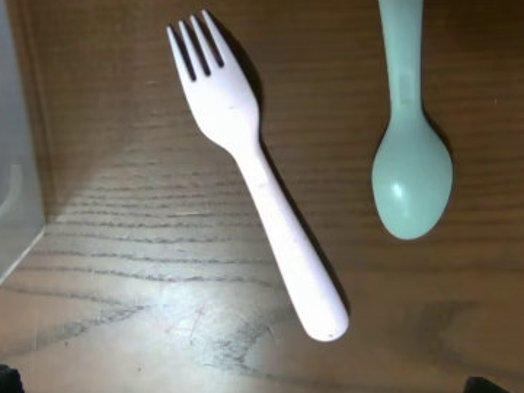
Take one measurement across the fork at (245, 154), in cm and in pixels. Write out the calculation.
Actual size ~ 14.7 cm
Edge pixels: (194, 41), (330, 340)
Size in pixels = sqrt((330 - 194)**2 + (340 - 41)**2) = 328 px
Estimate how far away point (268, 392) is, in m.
0.25
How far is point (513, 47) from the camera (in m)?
0.18
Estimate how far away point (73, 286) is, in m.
0.23
